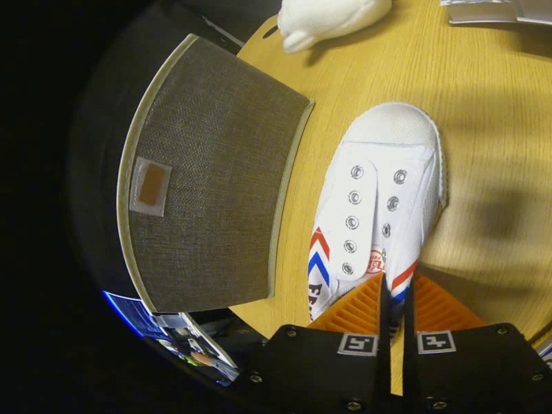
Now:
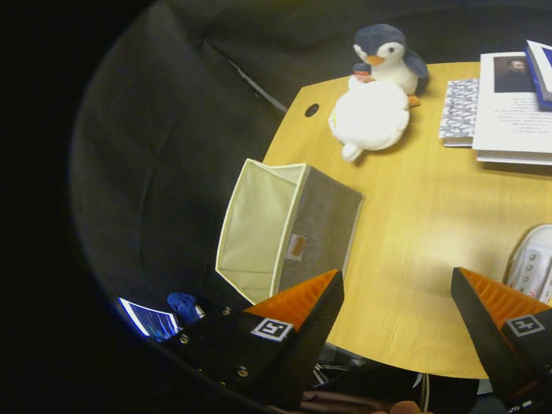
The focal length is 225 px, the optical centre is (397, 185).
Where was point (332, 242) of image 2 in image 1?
[237, 181]
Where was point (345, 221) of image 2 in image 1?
[266, 142]
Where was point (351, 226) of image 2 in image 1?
[283, 154]
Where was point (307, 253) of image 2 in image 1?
[175, 201]
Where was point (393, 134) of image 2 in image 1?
[363, 4]
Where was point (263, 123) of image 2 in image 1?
hidden
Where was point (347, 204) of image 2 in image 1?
[272, 109]
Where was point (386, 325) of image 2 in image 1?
hidden
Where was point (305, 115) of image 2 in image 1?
[263, 37]
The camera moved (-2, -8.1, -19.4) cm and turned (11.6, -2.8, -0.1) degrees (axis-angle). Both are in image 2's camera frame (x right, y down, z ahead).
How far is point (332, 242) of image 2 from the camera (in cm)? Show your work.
Match in image 1: (237, 181)
Lens distortion: too large to triangulate
Depth ≈ 35.7 cm
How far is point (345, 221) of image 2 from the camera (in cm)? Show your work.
Match in image 1: (266, 142)
Lens distortion: too large to triangulate
Depth ≈ 39.0 cm
